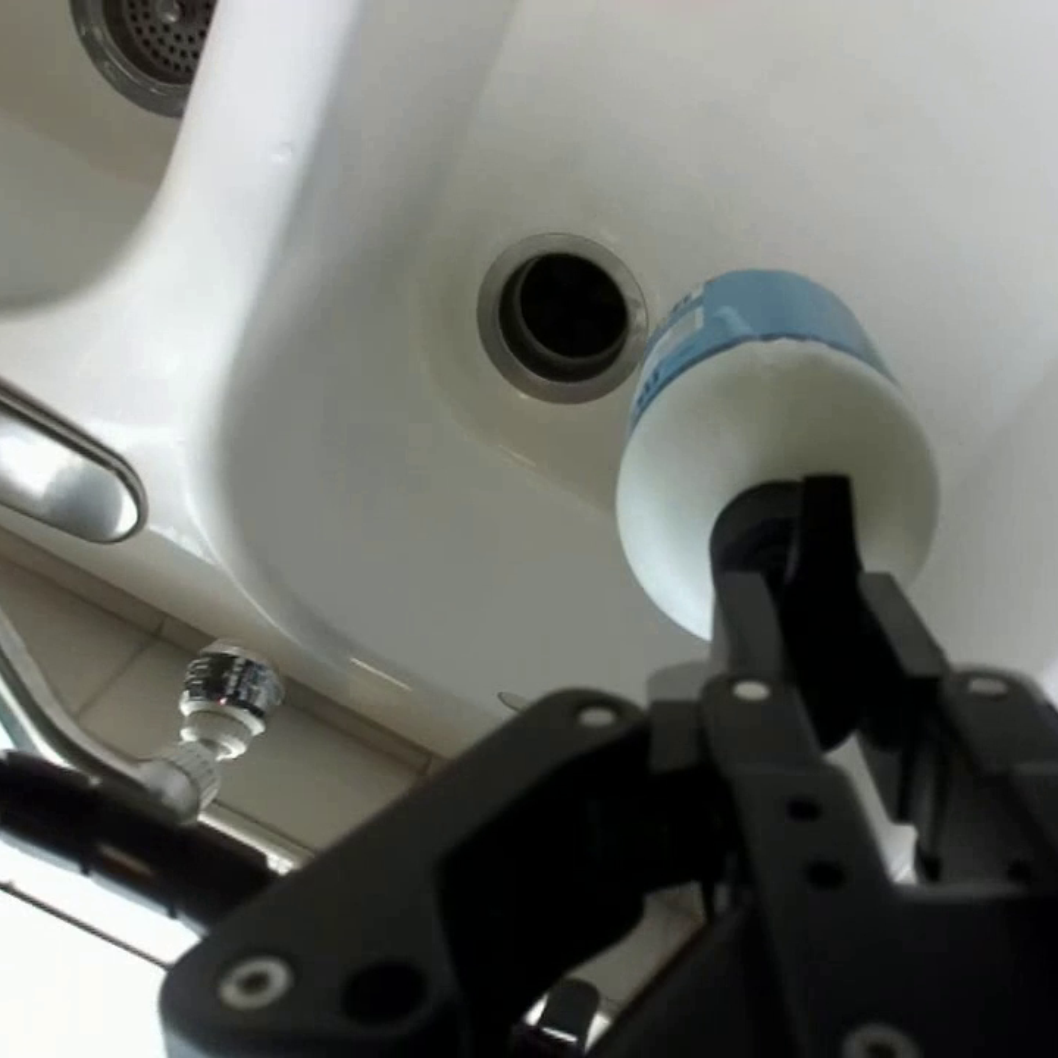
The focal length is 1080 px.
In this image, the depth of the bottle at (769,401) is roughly 186mm.
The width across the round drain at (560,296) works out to 111mm.
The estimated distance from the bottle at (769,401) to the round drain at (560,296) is 549mm.
